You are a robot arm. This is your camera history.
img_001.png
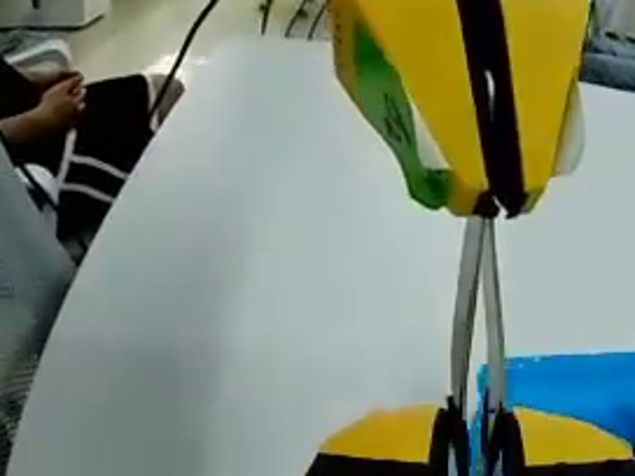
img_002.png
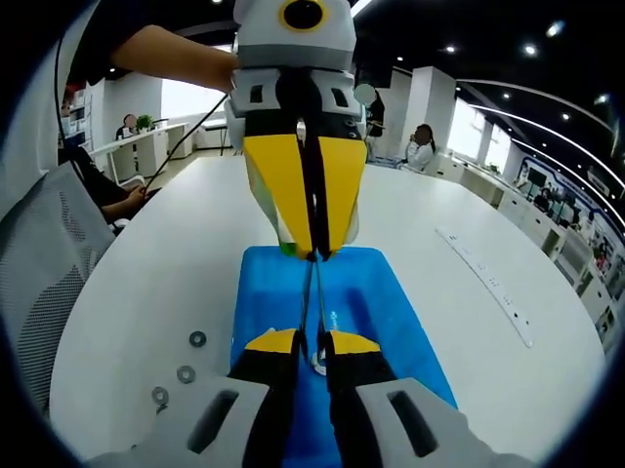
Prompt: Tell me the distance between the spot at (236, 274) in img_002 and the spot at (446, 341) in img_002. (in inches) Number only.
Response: 9.2

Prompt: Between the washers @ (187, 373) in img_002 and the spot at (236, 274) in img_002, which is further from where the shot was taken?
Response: spot at (236, 274) in img_002

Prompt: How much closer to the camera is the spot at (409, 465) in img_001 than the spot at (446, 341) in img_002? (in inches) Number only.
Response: 2.9

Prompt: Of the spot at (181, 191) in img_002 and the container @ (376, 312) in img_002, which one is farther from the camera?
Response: spot at (181, 191) in img_002

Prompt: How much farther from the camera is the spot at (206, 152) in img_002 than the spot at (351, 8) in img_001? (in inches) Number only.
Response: 132.9

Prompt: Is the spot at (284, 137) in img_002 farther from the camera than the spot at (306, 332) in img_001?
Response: no

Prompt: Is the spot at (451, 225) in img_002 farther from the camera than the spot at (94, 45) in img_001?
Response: no

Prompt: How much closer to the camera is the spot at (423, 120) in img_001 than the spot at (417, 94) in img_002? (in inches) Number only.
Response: 111.9

